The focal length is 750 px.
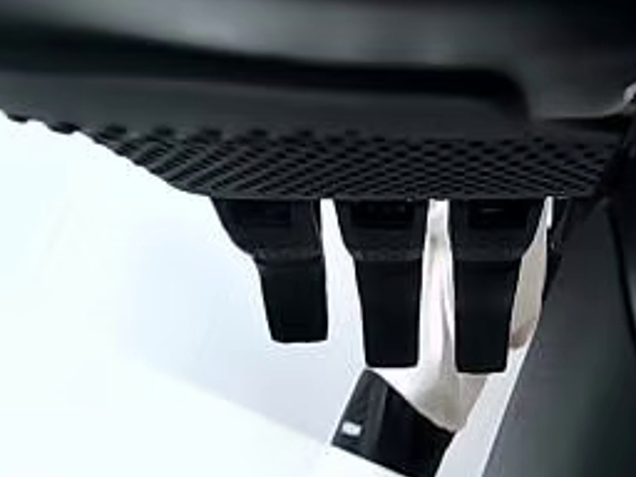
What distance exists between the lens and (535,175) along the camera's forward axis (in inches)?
3.34

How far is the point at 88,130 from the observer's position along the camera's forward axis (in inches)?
3.33

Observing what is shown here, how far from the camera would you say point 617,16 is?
5.7 centimetres

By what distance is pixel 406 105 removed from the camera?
2.63 inches

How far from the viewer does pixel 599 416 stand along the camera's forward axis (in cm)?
6.6

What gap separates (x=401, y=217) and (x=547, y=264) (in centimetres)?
3.3

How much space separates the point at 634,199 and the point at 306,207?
67 millimetres

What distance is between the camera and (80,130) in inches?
3.34

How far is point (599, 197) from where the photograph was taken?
0.071 m

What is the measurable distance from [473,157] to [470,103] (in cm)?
1.6

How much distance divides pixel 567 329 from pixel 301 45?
0.034m

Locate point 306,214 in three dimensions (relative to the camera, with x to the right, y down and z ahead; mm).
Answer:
(-1, -4, 127)

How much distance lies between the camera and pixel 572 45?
0.193 feet

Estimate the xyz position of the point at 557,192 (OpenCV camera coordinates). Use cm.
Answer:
(2.7, -0.5, 8.5)

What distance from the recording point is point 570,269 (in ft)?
0.229

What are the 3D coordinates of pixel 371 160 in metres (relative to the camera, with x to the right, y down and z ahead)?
(0.006, -0.008, 0.084)

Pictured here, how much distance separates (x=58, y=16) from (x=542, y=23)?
3.7cm
